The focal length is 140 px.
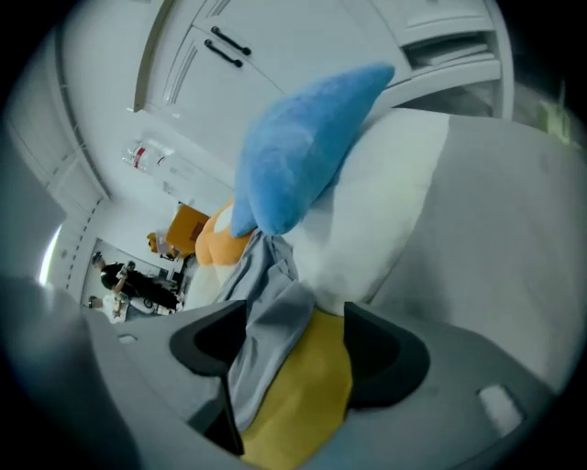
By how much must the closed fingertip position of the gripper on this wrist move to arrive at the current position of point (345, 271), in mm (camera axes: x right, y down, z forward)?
(57, -20, 21)

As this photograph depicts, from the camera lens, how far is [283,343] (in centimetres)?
11.4

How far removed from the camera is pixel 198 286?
0.39 meters

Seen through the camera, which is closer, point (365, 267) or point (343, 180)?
point (365, 267)

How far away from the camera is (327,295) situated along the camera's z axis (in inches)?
5.19

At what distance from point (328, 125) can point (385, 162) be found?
0.245ft

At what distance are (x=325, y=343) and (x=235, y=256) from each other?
0.857 ft

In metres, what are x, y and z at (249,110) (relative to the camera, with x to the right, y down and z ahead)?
(-0.120, -0.343, 0.289)

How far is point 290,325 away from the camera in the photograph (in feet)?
0.41

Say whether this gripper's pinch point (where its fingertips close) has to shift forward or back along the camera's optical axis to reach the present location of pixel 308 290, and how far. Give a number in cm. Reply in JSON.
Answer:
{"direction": "forward", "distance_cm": 4.0}

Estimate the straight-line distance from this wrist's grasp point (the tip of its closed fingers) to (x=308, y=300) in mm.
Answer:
41

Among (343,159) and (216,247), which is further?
(216,247)

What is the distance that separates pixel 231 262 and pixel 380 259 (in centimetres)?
30.6

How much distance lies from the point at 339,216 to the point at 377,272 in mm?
71

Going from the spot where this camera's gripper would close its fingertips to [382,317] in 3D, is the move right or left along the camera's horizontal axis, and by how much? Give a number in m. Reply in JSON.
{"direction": "right", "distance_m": 0.050}

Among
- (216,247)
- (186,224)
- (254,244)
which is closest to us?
(254,244)

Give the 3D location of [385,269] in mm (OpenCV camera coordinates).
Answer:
(80, 28, 106)

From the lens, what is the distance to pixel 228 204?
437mm

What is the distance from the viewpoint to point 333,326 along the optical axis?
11.2 cm

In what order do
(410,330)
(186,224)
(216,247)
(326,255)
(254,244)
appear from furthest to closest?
(186,224)
(216,247)
(254,244)
(326,255)
(410,330)

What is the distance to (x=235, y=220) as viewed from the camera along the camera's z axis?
257mm

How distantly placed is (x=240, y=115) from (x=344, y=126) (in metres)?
0.34

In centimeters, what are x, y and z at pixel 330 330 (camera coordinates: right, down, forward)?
(3.4, 8.5, 11.0)

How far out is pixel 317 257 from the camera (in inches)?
6.07

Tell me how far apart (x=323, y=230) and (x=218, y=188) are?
1381 millimetres

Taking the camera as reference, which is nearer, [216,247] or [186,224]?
[216,247]

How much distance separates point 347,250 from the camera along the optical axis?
132 millimetres
